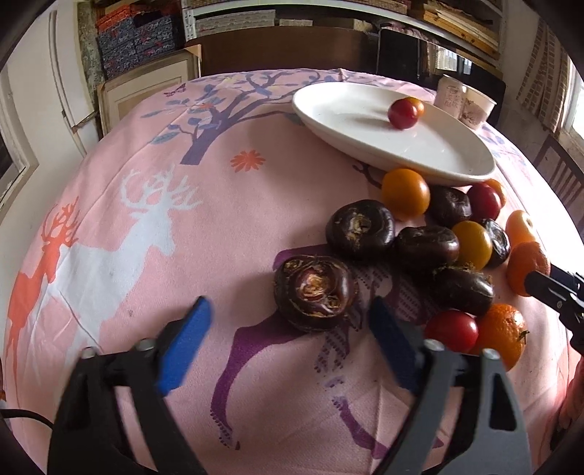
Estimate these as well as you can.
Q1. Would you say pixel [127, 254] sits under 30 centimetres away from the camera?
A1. Yes.

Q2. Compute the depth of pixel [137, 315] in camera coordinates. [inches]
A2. Estimated at 4.3 inches.

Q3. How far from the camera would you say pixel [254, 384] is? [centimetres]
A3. I'd say 9.3 centimetres.

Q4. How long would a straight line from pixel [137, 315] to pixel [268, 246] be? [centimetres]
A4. Around 9.7 centimetres.

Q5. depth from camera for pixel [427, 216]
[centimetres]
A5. That's 15.8 centimetres.

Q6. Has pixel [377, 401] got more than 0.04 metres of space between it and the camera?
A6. Yes.

